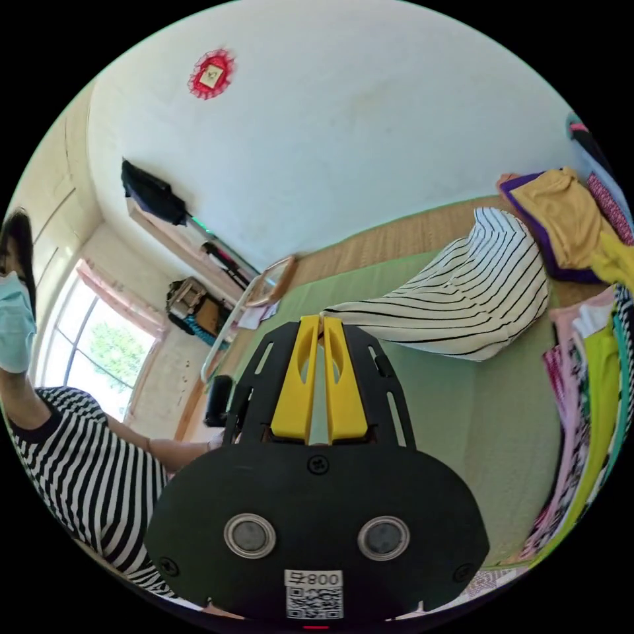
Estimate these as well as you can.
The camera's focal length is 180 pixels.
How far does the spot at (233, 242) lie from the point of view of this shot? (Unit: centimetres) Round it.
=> Roughly 125 cm.
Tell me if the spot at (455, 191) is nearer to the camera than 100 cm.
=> Yes.
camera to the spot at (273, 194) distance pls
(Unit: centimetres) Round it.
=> 81 cm from the camera.
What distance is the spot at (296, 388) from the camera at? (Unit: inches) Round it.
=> That's 3 in.
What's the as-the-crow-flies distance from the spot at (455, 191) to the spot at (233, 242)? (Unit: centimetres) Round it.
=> Somewhere around 141 cm.
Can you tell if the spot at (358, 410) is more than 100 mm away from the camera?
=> No.
